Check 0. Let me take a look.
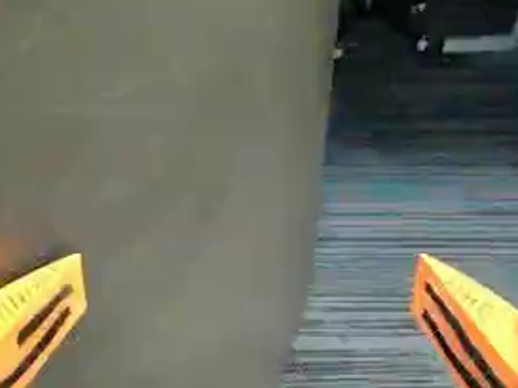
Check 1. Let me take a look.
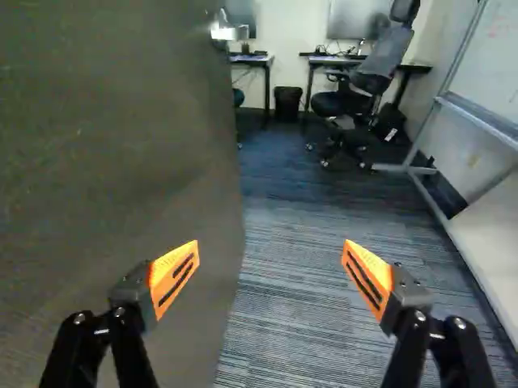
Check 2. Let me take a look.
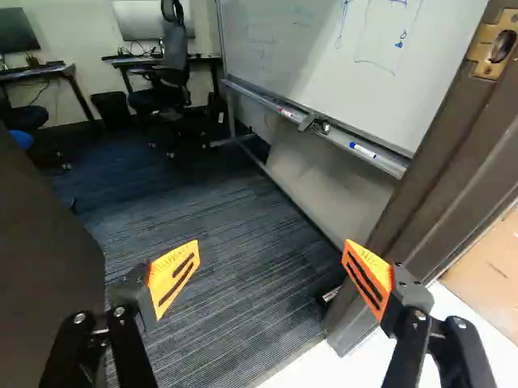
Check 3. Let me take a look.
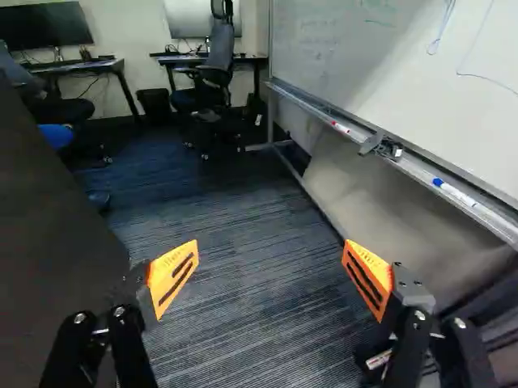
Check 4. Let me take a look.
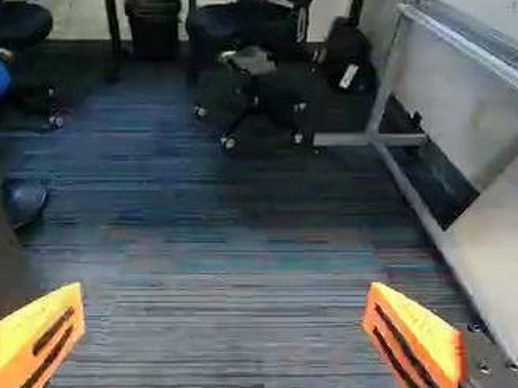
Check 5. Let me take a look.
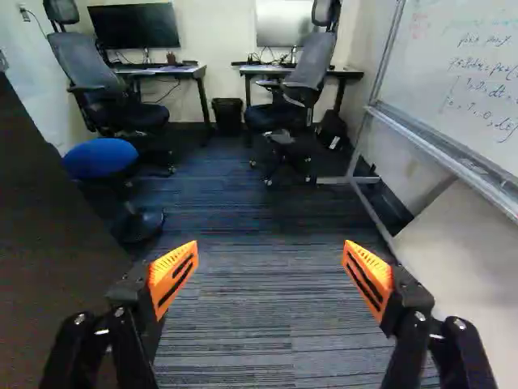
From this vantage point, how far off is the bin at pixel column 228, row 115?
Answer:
Roughly 236 cm
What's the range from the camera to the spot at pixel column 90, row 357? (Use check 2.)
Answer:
Roughly 10 cm
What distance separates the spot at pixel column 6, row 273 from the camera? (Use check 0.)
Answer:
Roughly 16 cm
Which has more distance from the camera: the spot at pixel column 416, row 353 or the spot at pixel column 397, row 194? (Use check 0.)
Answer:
The spot at pixel column 397, row 194
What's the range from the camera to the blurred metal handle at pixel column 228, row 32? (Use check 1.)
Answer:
Roughly 44 cm
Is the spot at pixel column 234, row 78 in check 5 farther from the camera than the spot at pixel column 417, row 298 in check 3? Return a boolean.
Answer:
True
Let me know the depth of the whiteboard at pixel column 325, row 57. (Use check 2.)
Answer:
Roughly 77 cm
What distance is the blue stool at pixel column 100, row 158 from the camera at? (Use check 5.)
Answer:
Roughly 89 cm
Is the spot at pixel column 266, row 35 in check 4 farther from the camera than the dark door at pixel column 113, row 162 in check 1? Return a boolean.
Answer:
True
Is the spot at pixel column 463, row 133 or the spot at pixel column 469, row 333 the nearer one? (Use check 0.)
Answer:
The spot at pixel column 469, row 333
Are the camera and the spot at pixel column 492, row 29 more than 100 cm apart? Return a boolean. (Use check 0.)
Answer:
True
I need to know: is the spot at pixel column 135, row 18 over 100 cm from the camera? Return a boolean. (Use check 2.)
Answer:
True
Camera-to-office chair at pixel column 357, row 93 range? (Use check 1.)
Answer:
Roughly 170 cm
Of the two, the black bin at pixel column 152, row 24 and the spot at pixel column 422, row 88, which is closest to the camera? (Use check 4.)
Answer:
The spot at pixel column 422, row 88
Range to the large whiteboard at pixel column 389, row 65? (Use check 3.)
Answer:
Roughly 65 cm
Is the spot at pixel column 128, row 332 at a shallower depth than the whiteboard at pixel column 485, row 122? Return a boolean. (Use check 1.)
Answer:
True
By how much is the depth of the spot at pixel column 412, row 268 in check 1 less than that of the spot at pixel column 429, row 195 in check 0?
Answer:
25 cm
